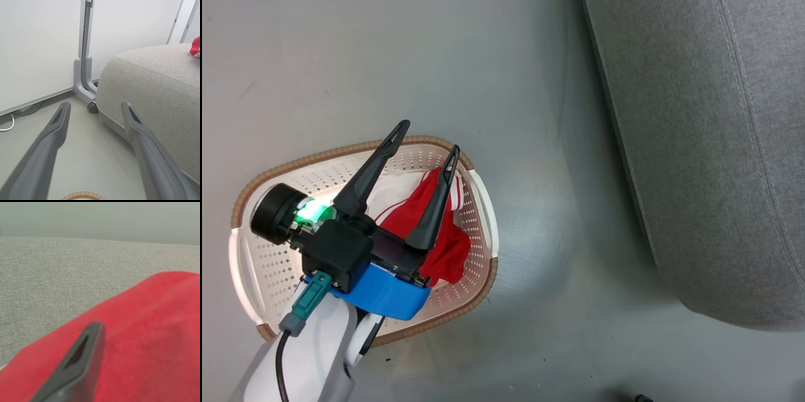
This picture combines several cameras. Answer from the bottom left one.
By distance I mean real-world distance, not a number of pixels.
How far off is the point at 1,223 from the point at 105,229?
0.713ft

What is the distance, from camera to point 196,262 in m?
0.38

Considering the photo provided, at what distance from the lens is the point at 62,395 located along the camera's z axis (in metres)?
0.08

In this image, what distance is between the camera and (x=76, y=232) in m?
0.68

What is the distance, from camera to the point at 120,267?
0.33 metres

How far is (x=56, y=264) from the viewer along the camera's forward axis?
31.0 cm

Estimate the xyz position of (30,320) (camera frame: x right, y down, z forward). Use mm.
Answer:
(-52, 15, 237)

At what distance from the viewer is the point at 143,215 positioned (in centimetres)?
69.8

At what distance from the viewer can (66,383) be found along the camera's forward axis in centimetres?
8.0

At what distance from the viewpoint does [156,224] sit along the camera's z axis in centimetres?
72.5

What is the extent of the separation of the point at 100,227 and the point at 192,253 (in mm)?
319

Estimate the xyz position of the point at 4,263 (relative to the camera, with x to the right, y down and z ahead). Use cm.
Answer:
(-9.0, -3.7, 30.4)

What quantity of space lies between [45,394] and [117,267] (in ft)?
0.85

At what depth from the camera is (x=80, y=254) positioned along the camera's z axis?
1.118 ft

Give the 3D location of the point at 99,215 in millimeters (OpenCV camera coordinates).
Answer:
(0, -193, 661)
